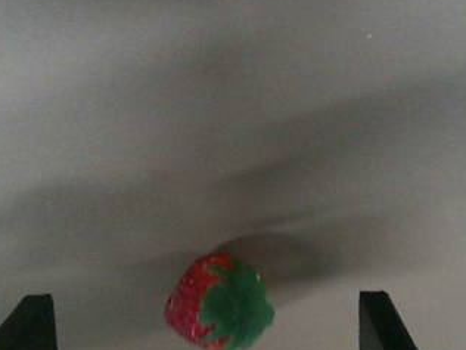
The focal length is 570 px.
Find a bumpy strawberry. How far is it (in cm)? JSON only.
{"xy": [220, 309], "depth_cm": 18.6}
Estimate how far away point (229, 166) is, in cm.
19.3
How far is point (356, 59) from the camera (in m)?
0.18
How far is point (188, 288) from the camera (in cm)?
19.2
